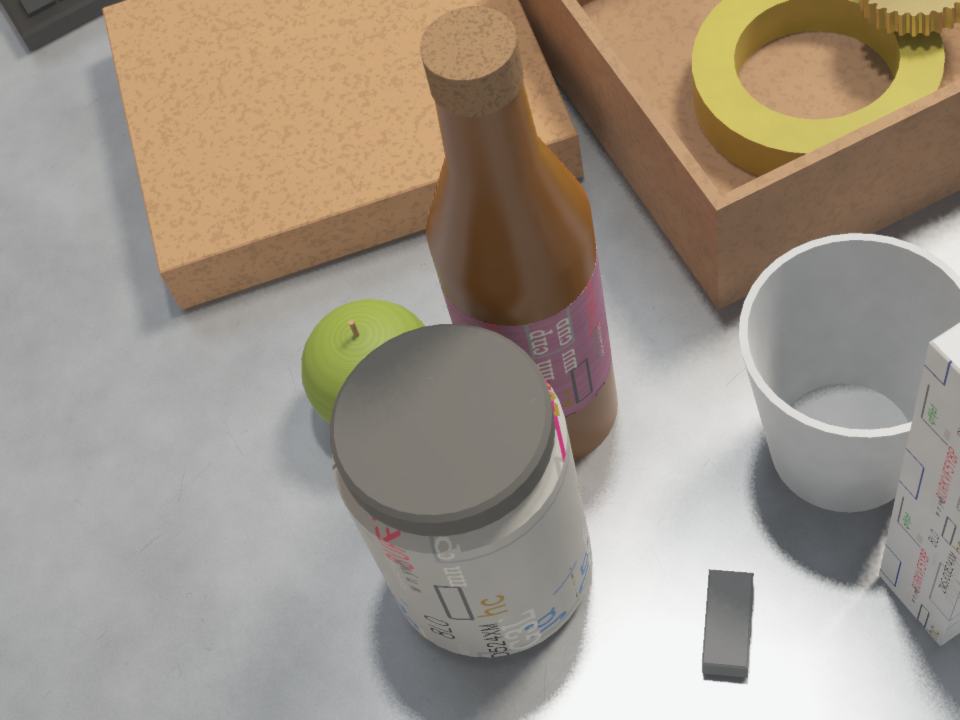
Question: How far does the spot at [666, 692] lie from the point of view of this shot? Round it.
Answer: 23 inches

Question: distance from the box at [290, 129] to the jar at [463, 487]? Round it.
Answer: 11 inches

Question: Which is the more distant of the box at [290, 129] and the jar at [463, 487]?
Answer: The box

Question: Distance, the cup at [844, 361] to the spot at [838, 443]? Round it.
Answer: 4 inches

Question: Assess if the spot at [772, 718] is at a larger distance from the camera than the spot at [32, 31]. Yes or no?
Answer: No

Question: distance from camera to the cup at [844, 361]? Round it.
Answer: 24 inches

